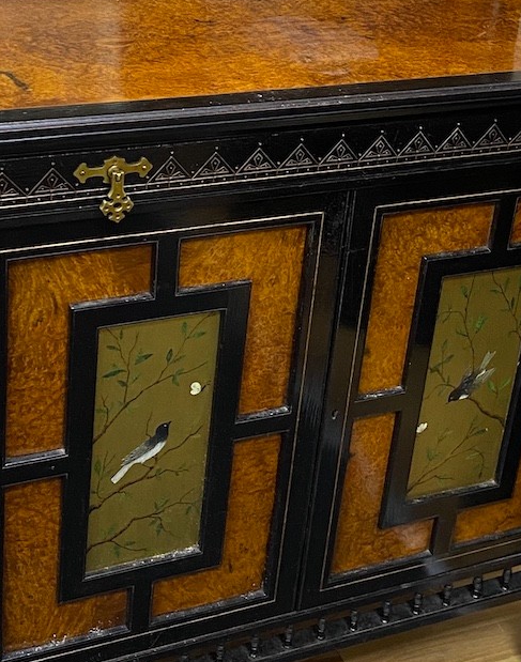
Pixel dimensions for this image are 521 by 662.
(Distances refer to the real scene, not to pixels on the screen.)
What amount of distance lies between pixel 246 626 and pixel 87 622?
0.84ft

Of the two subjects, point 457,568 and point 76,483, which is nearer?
point 76,483

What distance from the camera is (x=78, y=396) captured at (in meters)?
1.70

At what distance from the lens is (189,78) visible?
5.32 feet

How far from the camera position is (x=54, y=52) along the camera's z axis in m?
1.66

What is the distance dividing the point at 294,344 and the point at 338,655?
83 cm

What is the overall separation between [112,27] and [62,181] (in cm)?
33

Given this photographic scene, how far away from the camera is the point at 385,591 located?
2.12m

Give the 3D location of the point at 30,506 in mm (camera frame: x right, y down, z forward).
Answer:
(-298, 226, 1761)

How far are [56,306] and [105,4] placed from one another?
1.53 feet

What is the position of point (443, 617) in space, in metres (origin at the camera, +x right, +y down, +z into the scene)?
(0.30, 0.46, 2.22)

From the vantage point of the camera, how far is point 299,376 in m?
1.84

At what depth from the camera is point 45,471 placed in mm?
1734

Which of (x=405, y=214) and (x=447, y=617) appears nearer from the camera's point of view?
(x=405, y=214)

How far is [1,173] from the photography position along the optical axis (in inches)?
58.8

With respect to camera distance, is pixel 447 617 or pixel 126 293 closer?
pixel 126 293

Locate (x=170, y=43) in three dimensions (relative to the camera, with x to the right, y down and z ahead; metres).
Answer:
(-0.12, -0.37, 1.73)

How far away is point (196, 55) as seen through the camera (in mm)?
1701

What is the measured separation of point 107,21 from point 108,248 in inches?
13.8

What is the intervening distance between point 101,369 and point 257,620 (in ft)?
1.78

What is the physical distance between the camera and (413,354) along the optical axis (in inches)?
74.8
